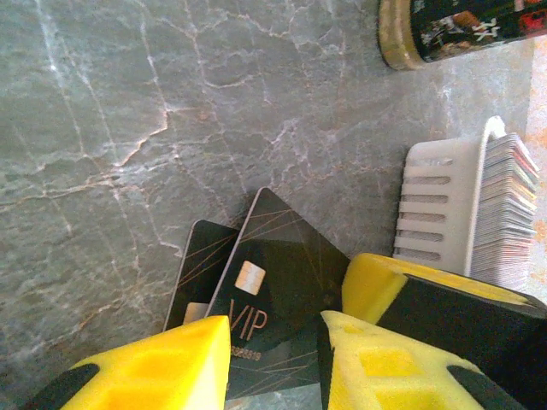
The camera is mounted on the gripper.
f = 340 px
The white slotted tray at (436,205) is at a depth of 16.8 cm.
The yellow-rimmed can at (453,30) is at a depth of 13.9 cm.
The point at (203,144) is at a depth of 9.5 cm.
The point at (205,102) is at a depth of 9.4 cm.
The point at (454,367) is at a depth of 6.1 cm.
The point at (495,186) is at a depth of 15.4 cm.
